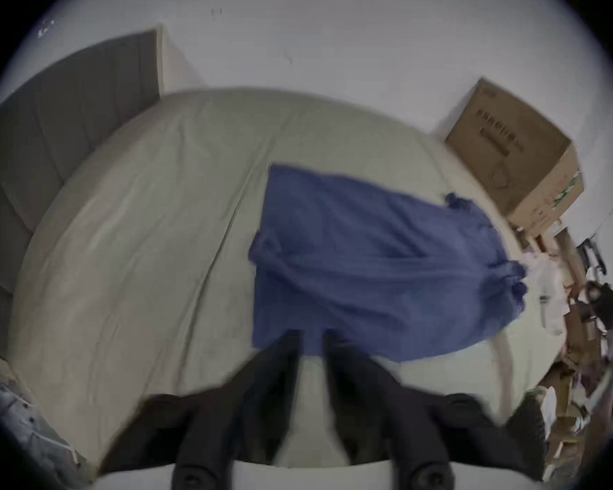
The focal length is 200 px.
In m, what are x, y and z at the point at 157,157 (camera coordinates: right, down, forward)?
(-0.294, -0.173, 0.296)

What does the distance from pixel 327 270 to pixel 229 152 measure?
28.6 cm

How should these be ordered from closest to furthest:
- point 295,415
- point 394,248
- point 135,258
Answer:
1. point 295,415
2. point 135,258
3. point 394,248

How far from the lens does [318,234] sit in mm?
264

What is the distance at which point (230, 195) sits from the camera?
0.904ft

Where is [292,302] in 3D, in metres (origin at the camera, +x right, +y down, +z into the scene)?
(-0.015, 0.062, 0.207)

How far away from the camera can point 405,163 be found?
1.543 ft

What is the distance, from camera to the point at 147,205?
236 millimetres

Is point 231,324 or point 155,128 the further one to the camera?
point 155,128

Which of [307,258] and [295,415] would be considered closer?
[295,415]

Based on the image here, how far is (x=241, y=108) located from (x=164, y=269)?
50.2 centimetres

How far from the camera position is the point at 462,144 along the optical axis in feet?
2.45

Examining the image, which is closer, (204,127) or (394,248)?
(394,248)

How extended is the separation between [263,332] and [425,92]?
3.754ft

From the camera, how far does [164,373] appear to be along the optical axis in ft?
0.45

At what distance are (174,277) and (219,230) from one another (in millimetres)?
82

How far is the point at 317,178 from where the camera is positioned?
33.1cm

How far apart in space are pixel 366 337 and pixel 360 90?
0.97 meters

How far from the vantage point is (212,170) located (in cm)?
29.9

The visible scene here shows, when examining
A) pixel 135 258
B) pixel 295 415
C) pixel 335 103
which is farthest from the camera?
pixel 335 103

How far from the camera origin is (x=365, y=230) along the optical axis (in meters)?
0.28

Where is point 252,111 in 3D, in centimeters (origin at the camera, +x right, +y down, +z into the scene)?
(-15.3, -37.5, 46.4)

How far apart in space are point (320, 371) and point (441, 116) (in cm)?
122.9
